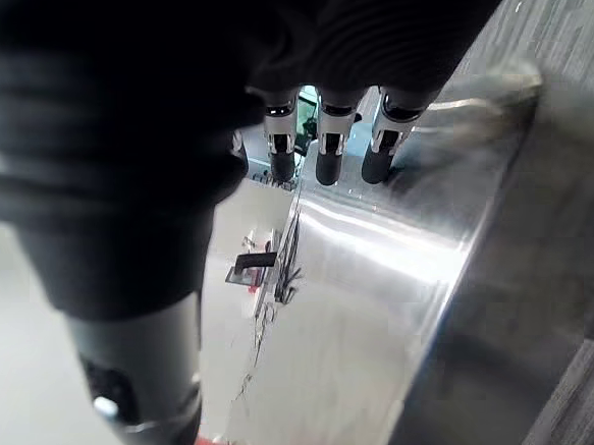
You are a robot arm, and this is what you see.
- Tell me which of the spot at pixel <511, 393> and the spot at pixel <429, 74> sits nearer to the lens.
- The spot at pixel <429, 74>
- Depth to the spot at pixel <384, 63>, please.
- 7.9 centimetres
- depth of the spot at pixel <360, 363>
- 20.4 centimetres
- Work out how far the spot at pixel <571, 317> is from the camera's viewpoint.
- 11.7 centimetres
